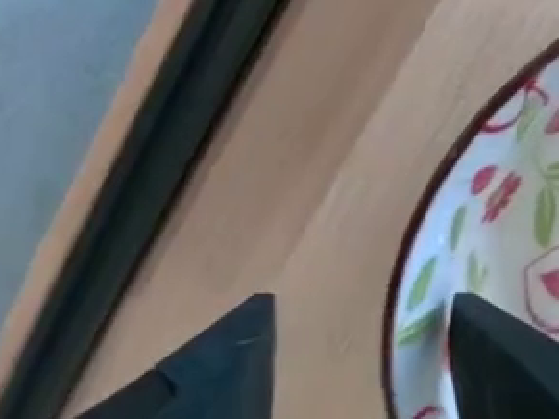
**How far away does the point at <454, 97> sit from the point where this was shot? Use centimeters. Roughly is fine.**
approx. 14 cm

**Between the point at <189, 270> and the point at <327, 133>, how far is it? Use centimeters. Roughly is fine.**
approx. 5 cm

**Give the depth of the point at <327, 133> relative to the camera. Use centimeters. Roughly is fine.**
approx. 15 cm

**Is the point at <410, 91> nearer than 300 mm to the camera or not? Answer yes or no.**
yes

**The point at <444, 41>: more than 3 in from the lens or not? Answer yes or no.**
yes

